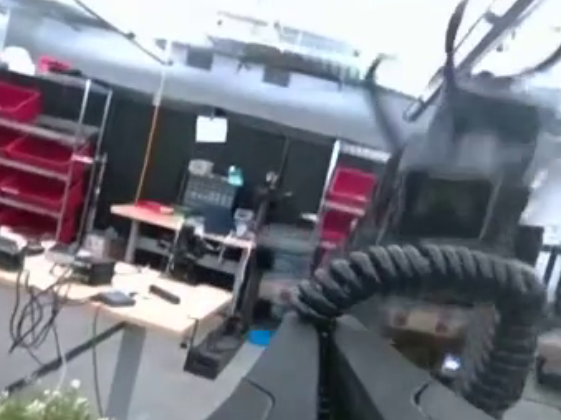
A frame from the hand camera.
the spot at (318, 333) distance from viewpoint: 10 centimeters
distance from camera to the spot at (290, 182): 495 centimeters
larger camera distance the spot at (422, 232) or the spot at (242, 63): The spot at (242, 63)
